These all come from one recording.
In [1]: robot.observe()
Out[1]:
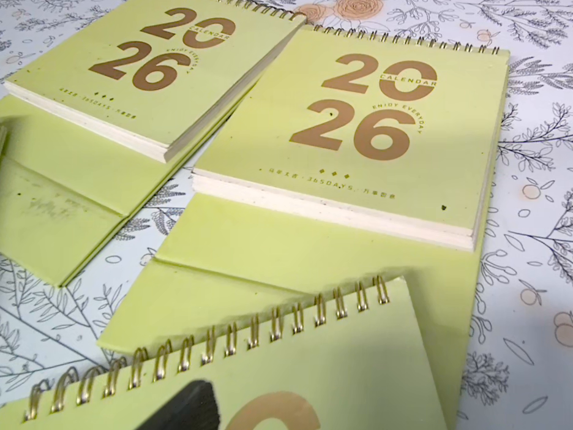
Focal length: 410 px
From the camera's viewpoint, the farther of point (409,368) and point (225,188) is point (225,188).
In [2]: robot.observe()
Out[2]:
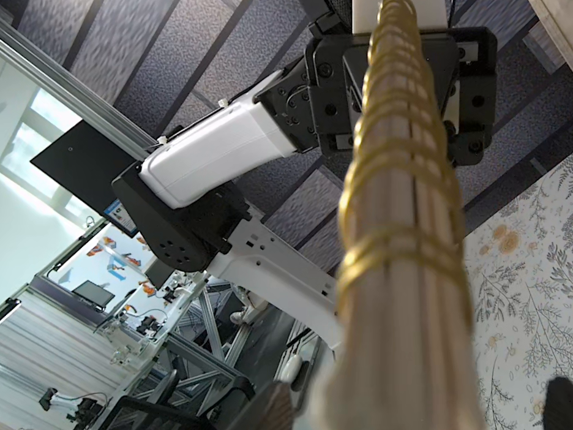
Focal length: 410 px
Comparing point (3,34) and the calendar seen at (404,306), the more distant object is point (3,34).
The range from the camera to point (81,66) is 0.854 metres.
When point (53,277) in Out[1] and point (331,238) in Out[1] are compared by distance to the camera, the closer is point (331,238) in Out[1].
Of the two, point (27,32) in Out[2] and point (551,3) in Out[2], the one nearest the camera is point (551,3) in Out[2].
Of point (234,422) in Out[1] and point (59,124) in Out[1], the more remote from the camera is point (59,124) in Out[1].
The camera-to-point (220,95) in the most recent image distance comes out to 0.791 metres.
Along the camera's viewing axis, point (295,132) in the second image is 0.345 metres out.
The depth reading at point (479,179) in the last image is 0.714 metres.
